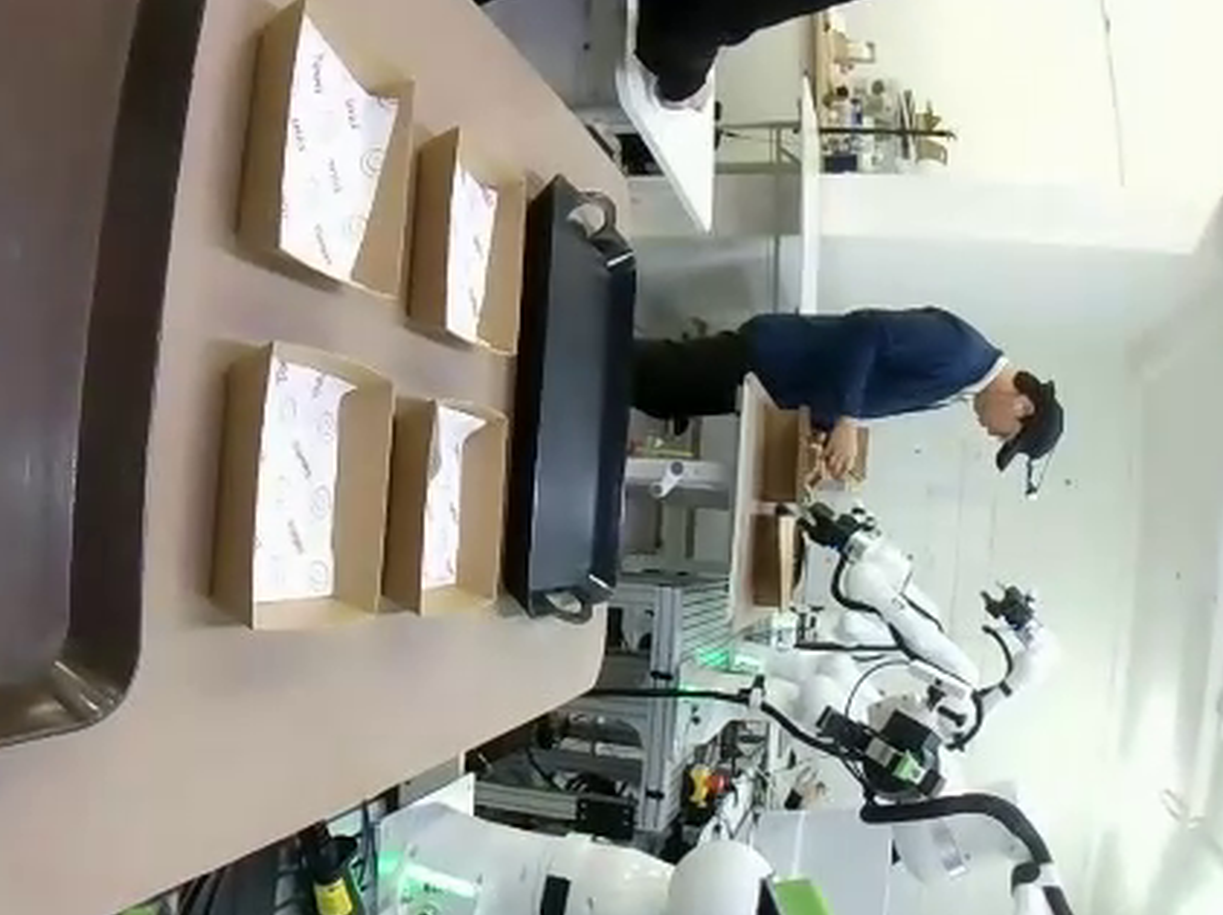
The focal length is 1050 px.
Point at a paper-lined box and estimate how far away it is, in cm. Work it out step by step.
Position in the image: (466, 579)
Edges: (438, 610), (454, 401)
Apparent span = √((454 − 438)² + (610 − 401)²) = 210 px
Physical span ≈ 15.3 cm
Distance from the camera = focal length × physical span / apparent span = 1050 × 15.3 / 210 = 76.5 cm
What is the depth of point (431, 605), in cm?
74.5
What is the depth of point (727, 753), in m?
3.002
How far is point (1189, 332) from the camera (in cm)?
379.4
